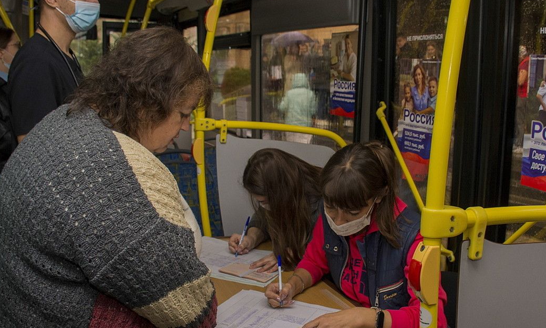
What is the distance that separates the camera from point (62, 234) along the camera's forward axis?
1.02 metres

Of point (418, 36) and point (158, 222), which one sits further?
point (418, 36)

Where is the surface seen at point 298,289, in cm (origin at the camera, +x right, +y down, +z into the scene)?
(9, 45, 196)

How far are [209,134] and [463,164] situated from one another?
439cm

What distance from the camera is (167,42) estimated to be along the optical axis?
124cm

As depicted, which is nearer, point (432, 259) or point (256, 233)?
point (432, 259)

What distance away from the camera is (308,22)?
3.83 metres

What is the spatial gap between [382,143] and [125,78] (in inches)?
43.0

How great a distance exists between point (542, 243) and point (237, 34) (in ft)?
14.9

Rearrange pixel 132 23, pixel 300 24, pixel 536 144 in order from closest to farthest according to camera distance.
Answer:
pixel 536 144
pixel 300 24
pixel 132 23

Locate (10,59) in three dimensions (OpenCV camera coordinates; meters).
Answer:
(-1.63, -0.65, 3.52)

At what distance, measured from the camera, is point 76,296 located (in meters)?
1.07

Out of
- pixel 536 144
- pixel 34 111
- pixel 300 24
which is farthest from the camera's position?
pixel 300 24

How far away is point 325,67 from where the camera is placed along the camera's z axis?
4060 mm

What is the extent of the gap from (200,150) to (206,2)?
3.54m

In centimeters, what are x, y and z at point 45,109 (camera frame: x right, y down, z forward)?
(-83, -20, 208)

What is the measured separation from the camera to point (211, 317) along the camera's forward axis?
123 cm

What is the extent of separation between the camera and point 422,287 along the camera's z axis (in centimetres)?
109

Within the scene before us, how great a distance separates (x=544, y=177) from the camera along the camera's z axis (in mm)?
2395

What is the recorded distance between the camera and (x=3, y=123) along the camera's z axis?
2858 mm

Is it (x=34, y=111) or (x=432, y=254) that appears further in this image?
(x=34, y=111)

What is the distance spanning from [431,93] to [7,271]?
2520 millimetres

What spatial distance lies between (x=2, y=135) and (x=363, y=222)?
1.95 metres
